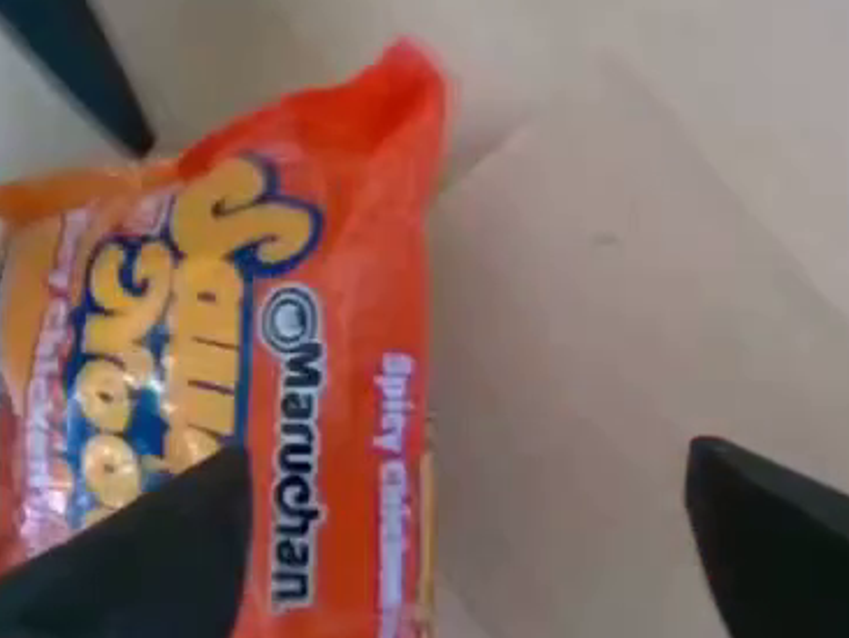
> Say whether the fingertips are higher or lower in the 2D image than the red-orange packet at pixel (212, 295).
lower
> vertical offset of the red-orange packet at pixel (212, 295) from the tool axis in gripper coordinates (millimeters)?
21 up
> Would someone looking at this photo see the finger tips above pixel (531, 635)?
yes
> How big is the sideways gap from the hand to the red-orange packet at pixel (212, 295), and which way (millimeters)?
41 left
